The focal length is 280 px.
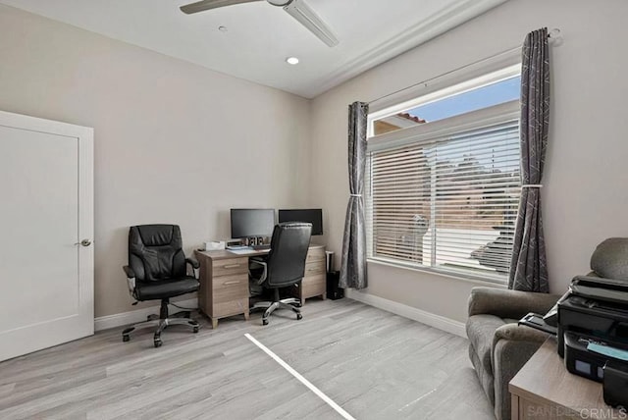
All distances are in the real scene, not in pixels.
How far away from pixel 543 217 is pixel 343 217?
2.24 m

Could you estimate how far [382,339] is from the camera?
268 cm

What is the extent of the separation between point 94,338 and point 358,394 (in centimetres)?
257

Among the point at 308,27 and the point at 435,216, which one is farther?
the point at 435,216

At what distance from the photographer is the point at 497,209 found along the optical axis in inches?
98.6

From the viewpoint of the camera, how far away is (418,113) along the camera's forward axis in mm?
3182

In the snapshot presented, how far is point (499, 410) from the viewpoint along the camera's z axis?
59.1 inches

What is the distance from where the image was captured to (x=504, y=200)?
8.08 feet

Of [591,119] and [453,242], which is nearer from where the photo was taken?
[591,119]

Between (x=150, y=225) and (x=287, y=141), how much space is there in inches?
88.1

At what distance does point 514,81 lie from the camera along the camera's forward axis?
242 centimetres

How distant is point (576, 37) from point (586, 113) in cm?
57

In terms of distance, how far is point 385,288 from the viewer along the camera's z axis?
344cm

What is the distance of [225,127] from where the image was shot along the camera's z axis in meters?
3.71

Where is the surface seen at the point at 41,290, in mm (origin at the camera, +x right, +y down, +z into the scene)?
(-2433, 723, 2480)

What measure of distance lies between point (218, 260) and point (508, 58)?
328 centimetres

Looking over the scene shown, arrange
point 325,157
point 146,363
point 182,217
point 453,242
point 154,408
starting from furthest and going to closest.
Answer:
point 325,157, point 182,217, point 453,242, point 146,363, point 154,408

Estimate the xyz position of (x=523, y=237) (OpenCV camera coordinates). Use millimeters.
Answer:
(1635, 218, 2166)

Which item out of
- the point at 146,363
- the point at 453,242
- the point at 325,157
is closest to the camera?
the point at 146,363

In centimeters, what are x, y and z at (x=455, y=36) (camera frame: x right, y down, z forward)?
(139, -169, 271)

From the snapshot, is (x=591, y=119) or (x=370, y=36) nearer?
(x=591, y=119)

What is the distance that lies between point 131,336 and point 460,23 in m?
4.41

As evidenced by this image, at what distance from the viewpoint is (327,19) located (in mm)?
2676
